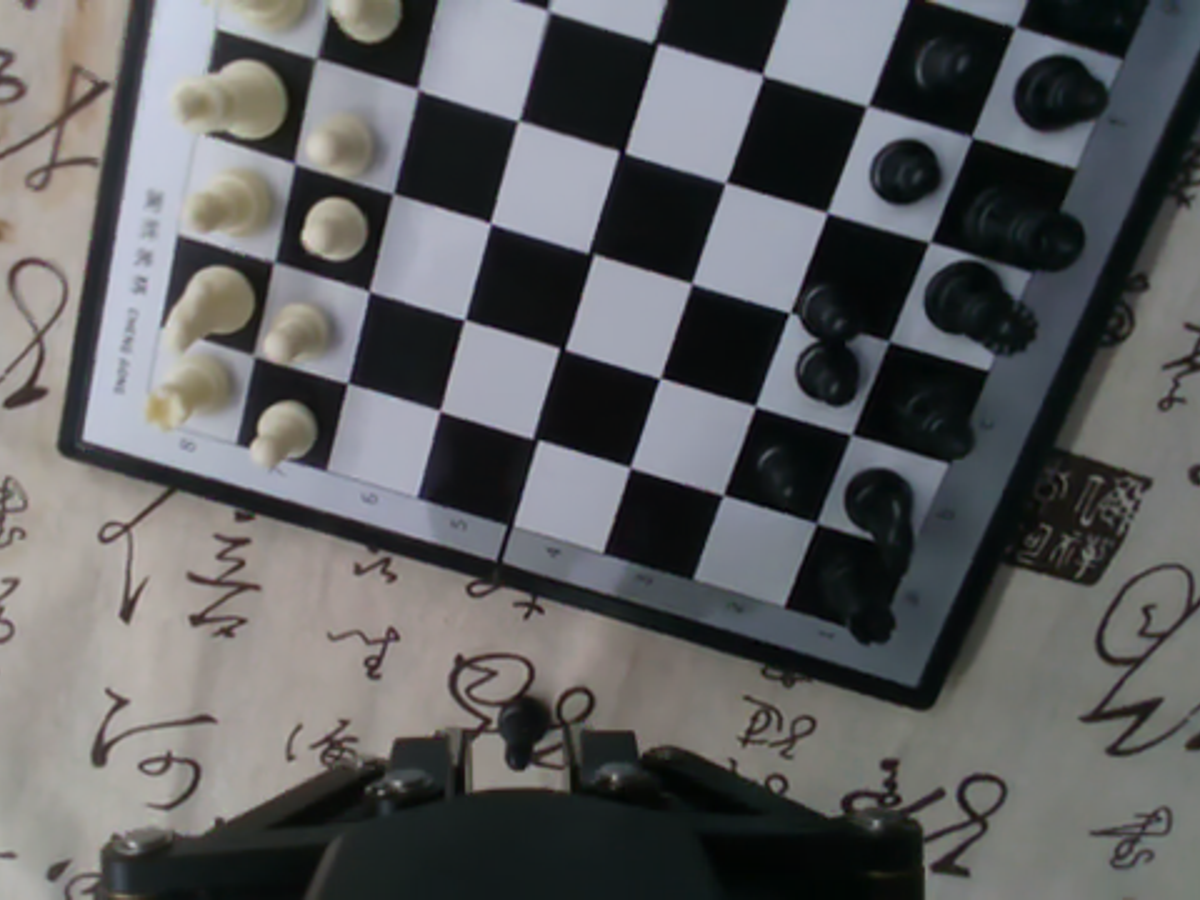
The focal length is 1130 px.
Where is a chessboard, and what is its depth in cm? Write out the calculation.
Position in the image: (601, 288)
Endpoints: (121, 73), (1085, 357)
Apparent size = √((1085 - 121)² + (357 - 73)²) = 1005 px
Physical size ≈ 21.8 cm
Distance from the camera = focal length · physical size / apparent size = 1130 · 21.8 / 1005 = 24.5 cm
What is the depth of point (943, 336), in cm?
24.6
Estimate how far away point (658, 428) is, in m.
0.258
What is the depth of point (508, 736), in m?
0.297
